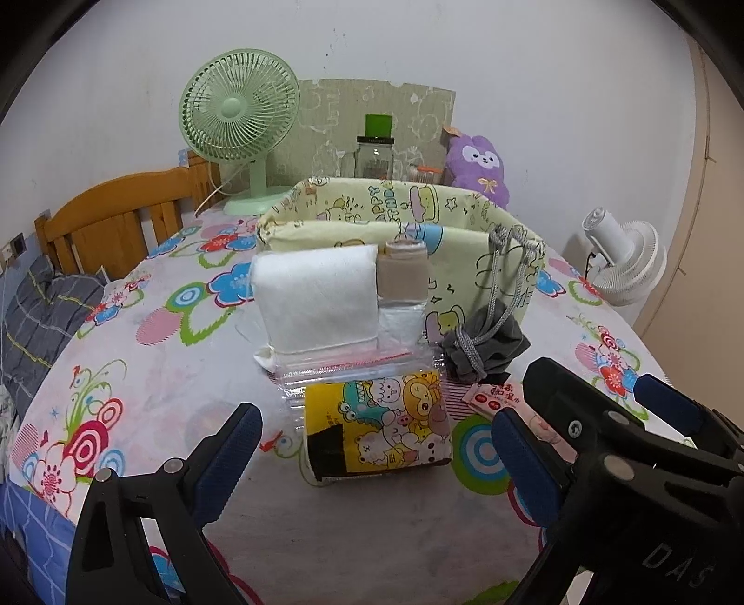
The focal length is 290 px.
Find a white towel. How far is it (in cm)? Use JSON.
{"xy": [316, 299], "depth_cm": 15.3}
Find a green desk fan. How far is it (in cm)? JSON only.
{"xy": [238, 105], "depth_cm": 31.0}
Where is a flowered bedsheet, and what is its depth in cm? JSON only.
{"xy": [158, 366], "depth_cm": 18.6}
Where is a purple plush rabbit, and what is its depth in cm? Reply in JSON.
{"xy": [474, 164], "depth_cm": 50.6}
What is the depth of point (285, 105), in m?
0.346
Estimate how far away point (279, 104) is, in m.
0.338
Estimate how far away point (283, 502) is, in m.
0.126
